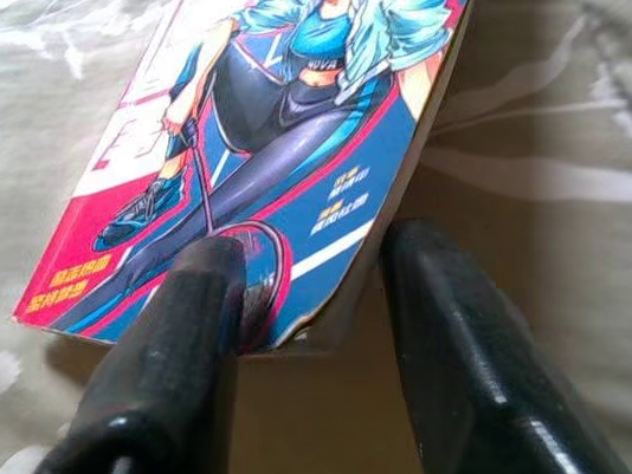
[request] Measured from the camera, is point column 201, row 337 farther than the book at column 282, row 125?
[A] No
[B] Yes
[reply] A
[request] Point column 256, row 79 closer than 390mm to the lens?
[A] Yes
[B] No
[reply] A
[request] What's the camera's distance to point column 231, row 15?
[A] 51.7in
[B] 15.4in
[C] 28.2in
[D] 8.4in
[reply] D
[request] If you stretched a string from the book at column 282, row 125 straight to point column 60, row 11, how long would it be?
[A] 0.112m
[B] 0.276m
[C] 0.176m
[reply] C
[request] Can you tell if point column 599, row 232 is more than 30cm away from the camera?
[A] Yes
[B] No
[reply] B
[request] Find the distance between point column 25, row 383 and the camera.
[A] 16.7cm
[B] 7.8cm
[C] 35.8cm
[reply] A
